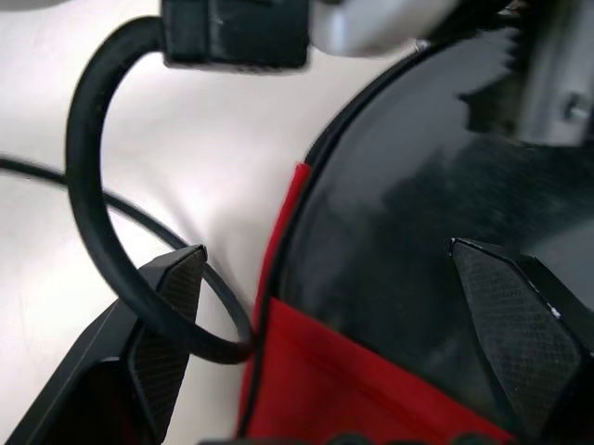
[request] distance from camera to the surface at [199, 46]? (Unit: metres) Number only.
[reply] 0.059
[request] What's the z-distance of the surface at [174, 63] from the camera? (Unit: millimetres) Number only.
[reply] 62
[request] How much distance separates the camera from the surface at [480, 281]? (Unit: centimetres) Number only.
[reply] 8.8
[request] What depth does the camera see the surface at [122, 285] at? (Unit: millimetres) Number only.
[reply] 63
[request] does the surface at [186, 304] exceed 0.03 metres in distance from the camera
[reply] Yes.
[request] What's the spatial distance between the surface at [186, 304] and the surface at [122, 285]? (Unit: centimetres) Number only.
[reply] 2.6
